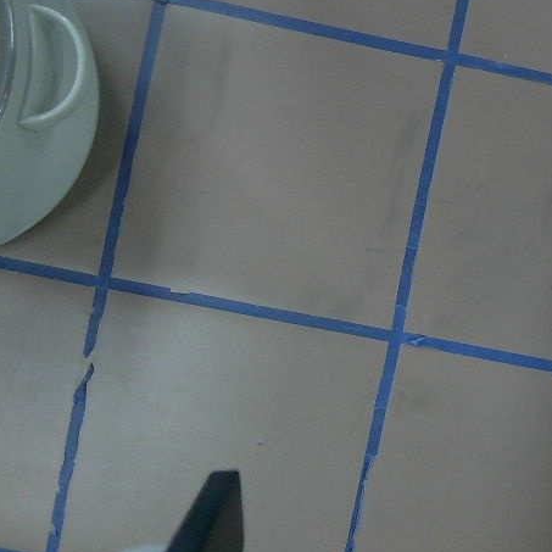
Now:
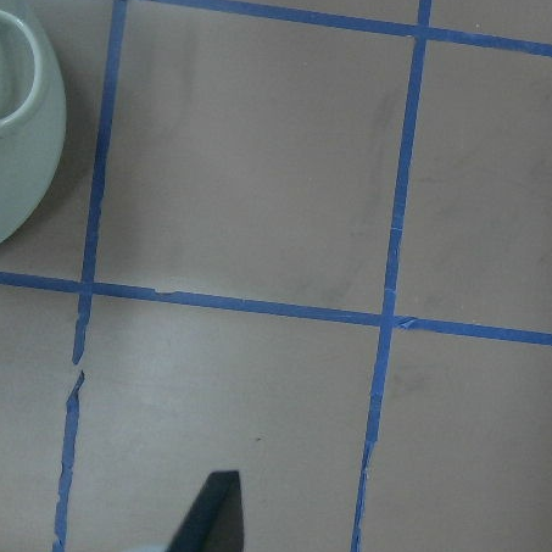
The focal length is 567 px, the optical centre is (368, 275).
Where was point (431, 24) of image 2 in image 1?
[461, 51]
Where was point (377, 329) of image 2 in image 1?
[385, 344]
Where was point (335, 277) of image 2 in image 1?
[348, 290]
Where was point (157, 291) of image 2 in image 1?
[172, 291]
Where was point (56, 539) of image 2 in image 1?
[53, 528]
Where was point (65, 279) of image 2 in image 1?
[83, 272]
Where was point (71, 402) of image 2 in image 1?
[78, 394]
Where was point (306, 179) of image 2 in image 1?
[327, 192]
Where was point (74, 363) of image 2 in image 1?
[85, 356]
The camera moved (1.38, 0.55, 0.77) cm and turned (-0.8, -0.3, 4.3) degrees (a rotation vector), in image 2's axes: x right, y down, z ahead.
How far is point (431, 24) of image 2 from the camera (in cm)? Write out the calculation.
Same point in image 1: (461, 51)
Lens distortion: small
Corrected for the turn = (461, 51) rotated by (0.8, 0.3, -4.3) degrees = (447, 35)
Shift in x = 447 - 431 = 16 px
Pixels from centre = 447 - 368 = 79 px
Depth = (focal length · move right - pixels from centre · move ahead) / shift = (567 · 1.38 - 79 · 0.77) / 16 = (782.46 - 60.83) / 16 = 721.63 / 16 = 45.1 cm
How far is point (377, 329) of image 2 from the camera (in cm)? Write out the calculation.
Same point in image 1: (385, 344)
Lens distortion: small
Corrected for the turn = (385, 344) rotated by (0.8, 0.3, -4.3) degrees = (393, 334)
Shift in x = 393 - 377 = 16 px
Pixels from centre = 393 - 368 = 25 px
Depth = (focal length · move right - pixels from centre · move ahead) / shift = (567 · 1.38 - 25 · 0.77) / 16 = (782.46 - 19.25) / 16 = 763.21 / 16 = 47.7 cm
